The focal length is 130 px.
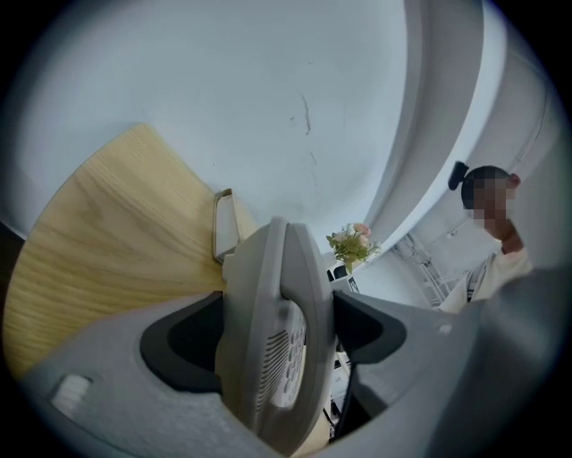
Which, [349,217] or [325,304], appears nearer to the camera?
[325,304]

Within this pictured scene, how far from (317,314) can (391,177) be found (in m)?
0.761

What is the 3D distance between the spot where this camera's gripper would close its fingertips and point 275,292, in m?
0.044

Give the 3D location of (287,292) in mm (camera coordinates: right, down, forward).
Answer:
(1, 37, 72)

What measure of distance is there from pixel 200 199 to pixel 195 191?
18mm

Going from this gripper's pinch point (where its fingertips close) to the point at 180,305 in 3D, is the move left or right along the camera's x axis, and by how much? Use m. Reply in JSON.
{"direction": "left", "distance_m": 0.064}

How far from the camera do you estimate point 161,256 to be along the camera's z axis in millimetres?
105

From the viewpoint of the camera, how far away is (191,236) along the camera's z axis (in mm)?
159

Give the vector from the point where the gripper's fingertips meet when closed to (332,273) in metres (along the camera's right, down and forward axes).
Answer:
(0.419, 0.356, 1.034)

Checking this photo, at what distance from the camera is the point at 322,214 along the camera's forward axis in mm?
550

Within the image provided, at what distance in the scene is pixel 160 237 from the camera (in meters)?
0.113

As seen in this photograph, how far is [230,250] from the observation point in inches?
6.98

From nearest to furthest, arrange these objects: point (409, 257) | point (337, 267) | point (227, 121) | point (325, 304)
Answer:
1. point (325, 304)
2. point (227, 121)
3. point (337, 267)
4. point (409, 257)

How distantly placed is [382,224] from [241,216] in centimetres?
101.5

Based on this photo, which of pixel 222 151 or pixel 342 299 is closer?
pixel 342 299

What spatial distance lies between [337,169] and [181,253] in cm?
43.3

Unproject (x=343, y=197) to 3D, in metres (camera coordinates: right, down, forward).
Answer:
(0.236, -0.125, 0.517)

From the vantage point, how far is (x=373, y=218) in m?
0.891

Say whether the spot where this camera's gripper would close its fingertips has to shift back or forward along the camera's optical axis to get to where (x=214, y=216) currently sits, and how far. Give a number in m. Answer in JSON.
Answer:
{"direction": "forward", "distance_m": 0.121}

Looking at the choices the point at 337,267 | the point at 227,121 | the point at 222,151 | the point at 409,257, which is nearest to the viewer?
the point at 227,121

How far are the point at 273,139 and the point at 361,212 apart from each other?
0.656 meters

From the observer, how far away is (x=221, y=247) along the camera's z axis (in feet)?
0.597

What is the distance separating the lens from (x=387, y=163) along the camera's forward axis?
17.76 inches

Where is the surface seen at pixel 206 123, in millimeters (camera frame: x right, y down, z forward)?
(-133, -177, 177)

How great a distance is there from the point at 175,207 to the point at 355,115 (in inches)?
16.66

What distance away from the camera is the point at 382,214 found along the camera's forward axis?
824mm

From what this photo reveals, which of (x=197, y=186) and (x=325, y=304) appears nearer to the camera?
(x=325, y=304)
